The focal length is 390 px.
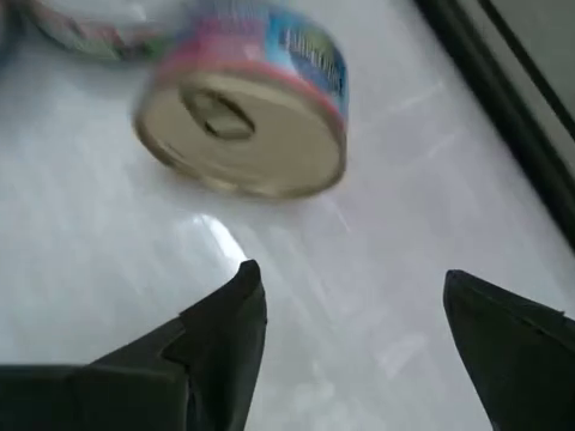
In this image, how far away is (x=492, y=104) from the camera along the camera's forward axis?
0.817ft

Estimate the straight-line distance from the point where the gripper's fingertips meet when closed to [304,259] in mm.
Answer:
93

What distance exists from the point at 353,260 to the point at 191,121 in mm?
109

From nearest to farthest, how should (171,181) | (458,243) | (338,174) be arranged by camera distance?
(338,174) < (171,181) < (458,243)

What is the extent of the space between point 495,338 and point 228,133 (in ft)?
0.380

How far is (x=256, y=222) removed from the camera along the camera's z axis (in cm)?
19.9

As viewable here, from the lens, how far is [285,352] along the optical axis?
0.187 meters

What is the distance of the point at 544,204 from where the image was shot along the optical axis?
0.801 ft

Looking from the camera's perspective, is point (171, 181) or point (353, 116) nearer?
point (171, 181)

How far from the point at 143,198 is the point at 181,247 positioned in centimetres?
2.9

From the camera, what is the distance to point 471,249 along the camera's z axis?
0.733 feet

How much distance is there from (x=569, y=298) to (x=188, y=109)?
25.0 centimetres

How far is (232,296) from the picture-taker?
0.087 m

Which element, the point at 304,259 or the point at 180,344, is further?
the point at 304,259

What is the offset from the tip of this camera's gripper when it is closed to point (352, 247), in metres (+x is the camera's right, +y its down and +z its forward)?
(0.014, -0.002, 0.100)

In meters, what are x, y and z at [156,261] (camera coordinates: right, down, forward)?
(-0.060, 0.021, 0.185)

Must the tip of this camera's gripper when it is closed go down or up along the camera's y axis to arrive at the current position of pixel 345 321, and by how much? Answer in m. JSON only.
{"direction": "down", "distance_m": 0.036}

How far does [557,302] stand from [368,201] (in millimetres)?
140

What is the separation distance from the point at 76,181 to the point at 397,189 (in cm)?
16.4

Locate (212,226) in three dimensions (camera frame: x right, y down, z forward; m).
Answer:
(-0.036, 0.006, 0.194)

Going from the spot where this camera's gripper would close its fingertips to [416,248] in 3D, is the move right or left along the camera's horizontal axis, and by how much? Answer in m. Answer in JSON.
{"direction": "right", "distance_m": 0.052}

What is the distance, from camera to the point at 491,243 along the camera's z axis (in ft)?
0.746

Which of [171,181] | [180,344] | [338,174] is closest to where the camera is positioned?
[180,344]

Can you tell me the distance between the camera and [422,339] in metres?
0.203

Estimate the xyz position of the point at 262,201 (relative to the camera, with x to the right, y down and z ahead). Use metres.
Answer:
(-0.012, -0.007, 0.202)

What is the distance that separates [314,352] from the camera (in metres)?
0.190
